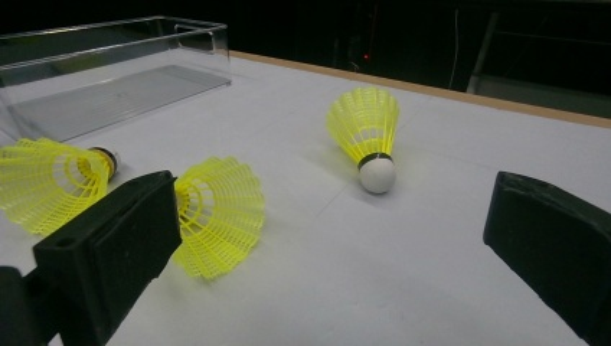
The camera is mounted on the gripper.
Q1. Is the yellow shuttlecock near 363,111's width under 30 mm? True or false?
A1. false

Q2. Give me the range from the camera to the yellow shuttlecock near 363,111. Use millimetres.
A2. 250

